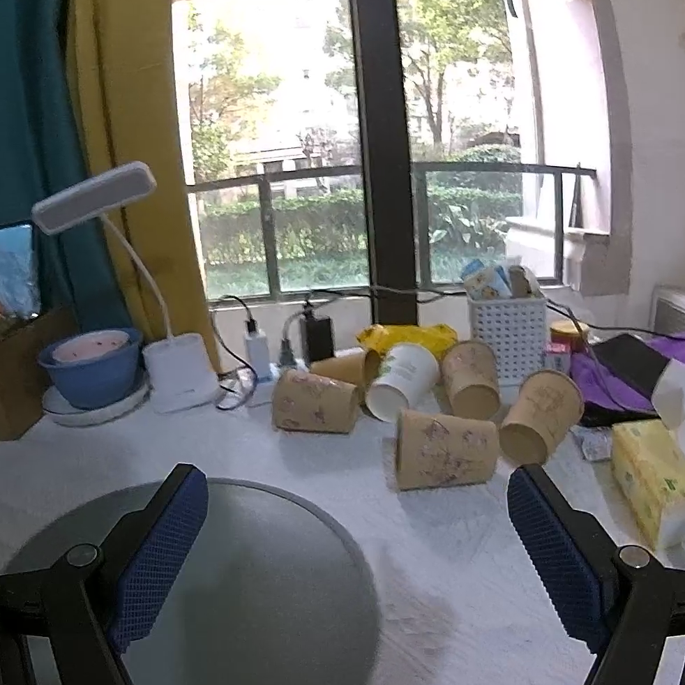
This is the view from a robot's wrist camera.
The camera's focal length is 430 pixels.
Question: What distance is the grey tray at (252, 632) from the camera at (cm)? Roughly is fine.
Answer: 23 cm.

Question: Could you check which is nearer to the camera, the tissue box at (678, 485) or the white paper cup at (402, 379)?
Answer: The tissue box.

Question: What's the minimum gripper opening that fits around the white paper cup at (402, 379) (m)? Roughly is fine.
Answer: 0.06 m.

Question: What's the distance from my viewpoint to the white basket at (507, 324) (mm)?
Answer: 509 mm.

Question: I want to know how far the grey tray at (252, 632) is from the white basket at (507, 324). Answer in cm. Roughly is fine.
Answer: 43 cm.

